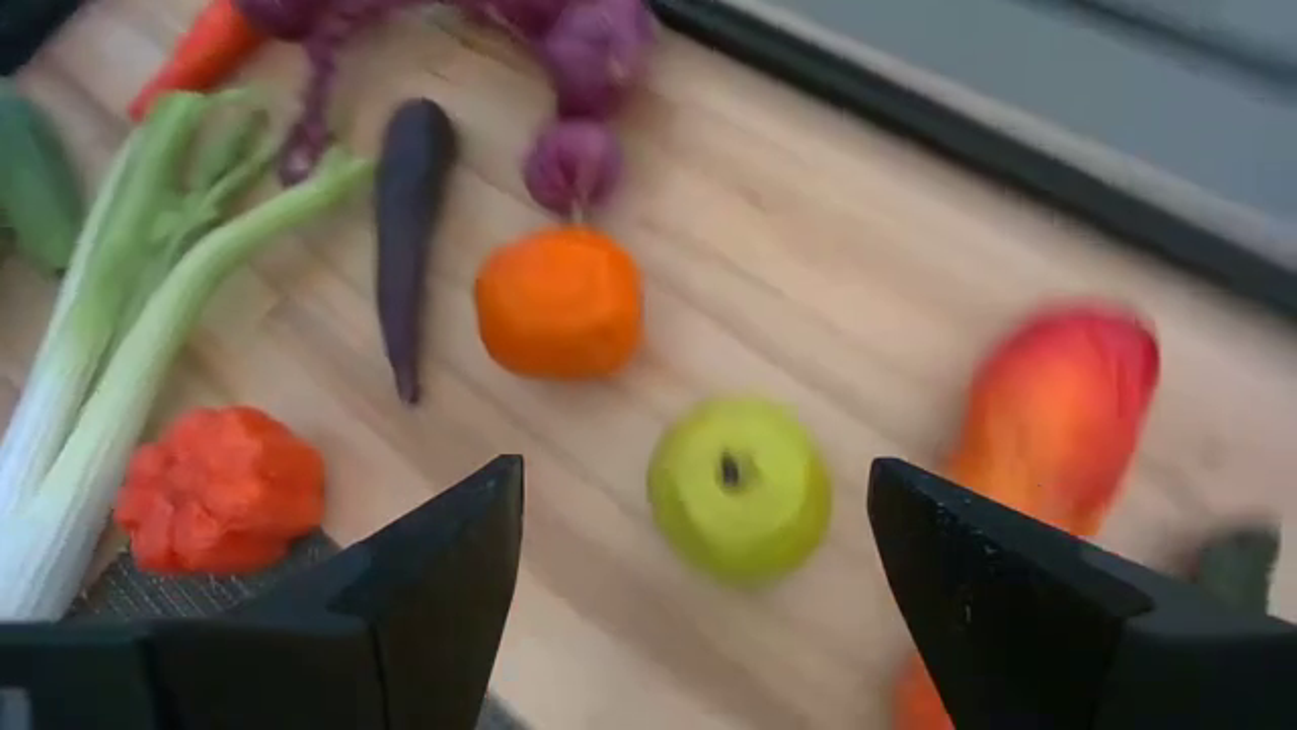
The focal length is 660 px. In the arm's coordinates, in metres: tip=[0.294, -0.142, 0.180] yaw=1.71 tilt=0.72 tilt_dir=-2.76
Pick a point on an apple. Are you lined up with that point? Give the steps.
Apple: at (740, 493)
Where the gripper would land if lowered straight down: (750, 544)
Offset right in the image ≈ -0.002 m
Offset up in the image ≈ 0.017 m
Image right, in the arm's axes = (cos(yaw), sin(yaw)) = (cos(1.71), sin(1.71)) = (-0.139, 0.990)
Image up, in the arm's axes = (-sin(yaw), cos(yaw)) = (-0.990, -0.139)
Move = offset right × image right + offset up × image up = -0.002 × (-0.139, 0.990) + 0.017 × (-0.990, -0.139) = (-0.017, -0.004) m
New position = tip + move = (0.294, -0.142) + (-0.017, -0.004) = (0.277, -0.146) m
Distance to move = √((-0.017)² + (-0.004)²) = 0.017 m
Lined up (within 0.02 m)? 0.017 < 0.02, so yes
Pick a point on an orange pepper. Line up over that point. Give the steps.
Orange pepper: at (223, 489)
Where the gripper would land if lowered straight down: (750, 544)
Offset right in the image ≈ -0.220 m
Offset up in the image ≈ 0.024 m
Image right, in the arm's axes = (cos(yaw), sin(yaw)) = (cos(1.71), sin(1.71)) = (-0.139, 0.990)
Image up, in the arm's axes = (-sin(yaw), cos(yaw)) = (-0.990, -0.139)
Move = offset right × image right + offset up × image up = -0.220 × (-0.139, 0.990) + 0.024 × (-0.990, -0.139) = (0.007, -0.221) m
New position = tip + move = (0.294, -0.142) + (0.007, -0.221) = (0.301, -0.363) m
Distance to move = √(0.007² + (-0.221)²) = 0.221 m
Lined up before the move (within 0.02 m)? 0.221 ≥ 0.02, so no
